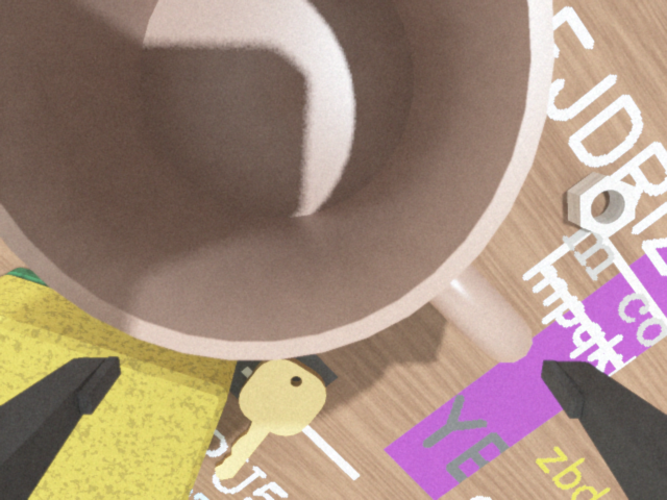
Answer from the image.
- distance the nut near (614,210) to the key near (274,406): 12cm
- the nut near (614,210) depth (from camera): 16cm
- camera range to the sponge near (137,415): 14cm
- farther from camera (the mug near (270,164) vs the key near (274,406)): the key
